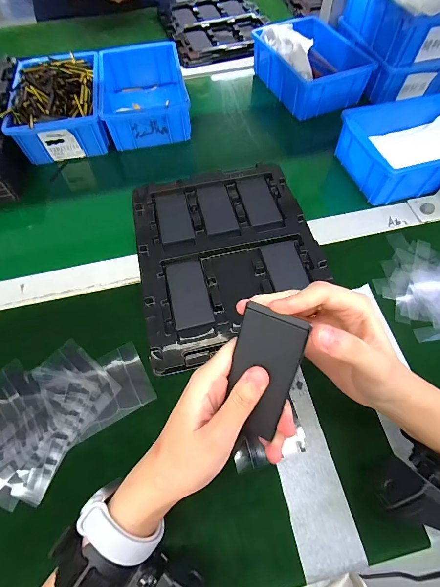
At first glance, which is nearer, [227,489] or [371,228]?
[227,489]

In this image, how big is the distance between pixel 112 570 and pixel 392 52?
0.70 m

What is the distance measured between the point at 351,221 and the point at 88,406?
40.2cm

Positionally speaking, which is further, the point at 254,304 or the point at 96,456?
the point at 96,456

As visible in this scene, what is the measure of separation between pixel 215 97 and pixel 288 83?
1.934ft

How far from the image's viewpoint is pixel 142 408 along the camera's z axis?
0.29 meters

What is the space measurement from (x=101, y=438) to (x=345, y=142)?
0.49 meters

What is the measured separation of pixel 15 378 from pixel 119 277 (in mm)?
154

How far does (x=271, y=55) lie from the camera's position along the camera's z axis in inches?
20.20

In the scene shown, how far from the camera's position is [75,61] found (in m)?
0.50

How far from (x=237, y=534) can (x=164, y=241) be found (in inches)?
12.34

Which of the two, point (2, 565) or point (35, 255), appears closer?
point (2, 565)

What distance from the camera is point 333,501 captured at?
9.90 inches

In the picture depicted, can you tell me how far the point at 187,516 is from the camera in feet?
0.80

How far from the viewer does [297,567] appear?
232 mm

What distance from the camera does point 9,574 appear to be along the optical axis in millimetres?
236

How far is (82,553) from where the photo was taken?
0.609 feet

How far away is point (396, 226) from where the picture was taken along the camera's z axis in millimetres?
387

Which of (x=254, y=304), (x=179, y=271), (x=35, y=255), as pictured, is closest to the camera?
(x=254, y=304)

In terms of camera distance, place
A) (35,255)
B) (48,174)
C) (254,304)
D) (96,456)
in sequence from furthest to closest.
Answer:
(35,255) > (48,174) > (96,456) > (254,304)

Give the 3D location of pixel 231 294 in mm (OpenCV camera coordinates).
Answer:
(13, 1, 340)

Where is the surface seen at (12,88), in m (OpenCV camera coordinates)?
(-0.333, -0.329, 0.467)

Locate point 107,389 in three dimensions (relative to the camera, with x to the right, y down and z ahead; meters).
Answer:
(-0.117, 0.100, 0.302)
